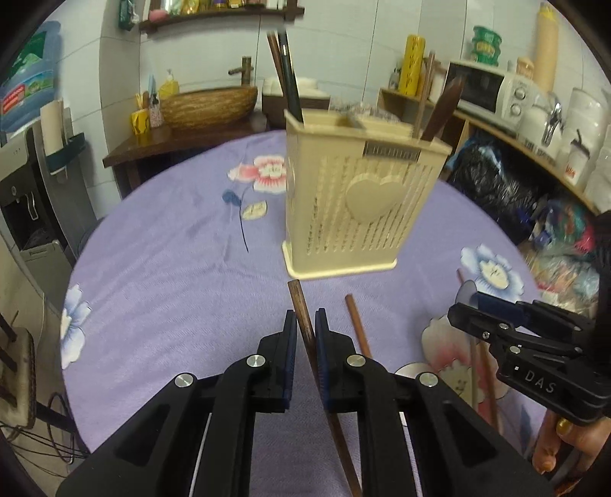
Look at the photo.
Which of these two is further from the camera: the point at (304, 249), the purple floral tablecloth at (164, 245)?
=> The purple floral tablecloth at (164, 245).
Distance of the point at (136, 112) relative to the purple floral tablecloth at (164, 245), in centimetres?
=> About 96.9 cm.
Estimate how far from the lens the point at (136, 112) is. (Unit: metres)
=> About 0.694 m.
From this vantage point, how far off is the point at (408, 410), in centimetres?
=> About 6.0 cm.
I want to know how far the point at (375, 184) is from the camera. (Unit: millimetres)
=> About 176 mm.
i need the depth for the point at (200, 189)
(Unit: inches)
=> About 14.0 in.
